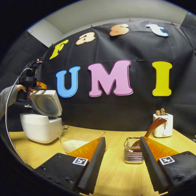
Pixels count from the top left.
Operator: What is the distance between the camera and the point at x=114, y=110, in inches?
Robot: 27.9 inches
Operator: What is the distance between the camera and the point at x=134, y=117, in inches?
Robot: 25.6 inches
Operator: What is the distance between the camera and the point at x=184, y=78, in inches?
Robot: 16.4 inches
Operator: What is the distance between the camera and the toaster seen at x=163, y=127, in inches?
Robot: 15.8 inches
